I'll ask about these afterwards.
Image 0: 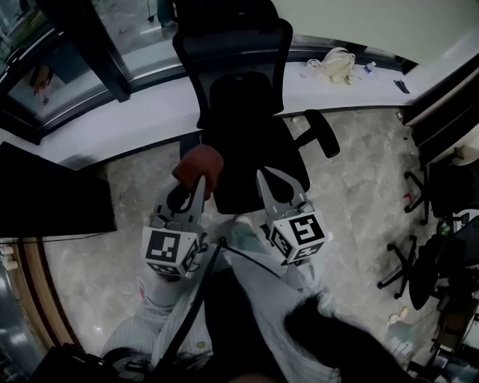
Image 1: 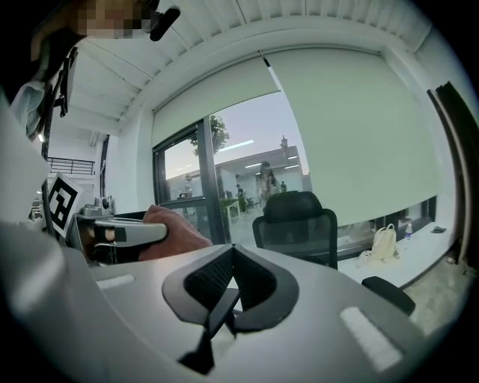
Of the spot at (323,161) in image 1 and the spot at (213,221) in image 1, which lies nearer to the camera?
the spot at (323,161) in image 1
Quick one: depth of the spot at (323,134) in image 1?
67.5 centimeters
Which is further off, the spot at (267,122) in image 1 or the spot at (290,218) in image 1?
the spot at (267,122) in image 1
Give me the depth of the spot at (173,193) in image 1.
134.8 centimeters
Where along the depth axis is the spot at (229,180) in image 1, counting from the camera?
108.0 centimeters
